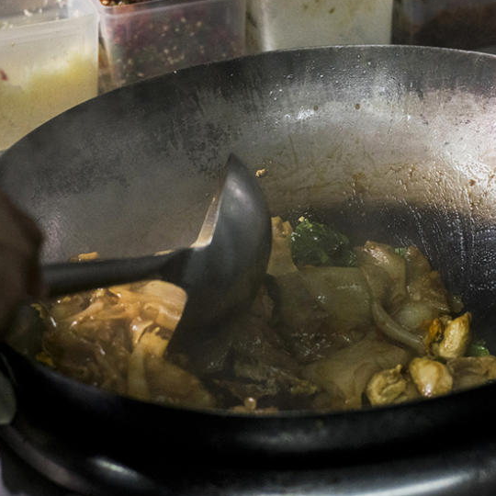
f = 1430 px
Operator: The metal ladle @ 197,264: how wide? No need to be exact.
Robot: The physical width of the metal ladle @ 197,264 comes out to 4 inches.
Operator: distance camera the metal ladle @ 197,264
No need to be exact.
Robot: The metal ladle @ 197,264 sits 33 inches from the camera.
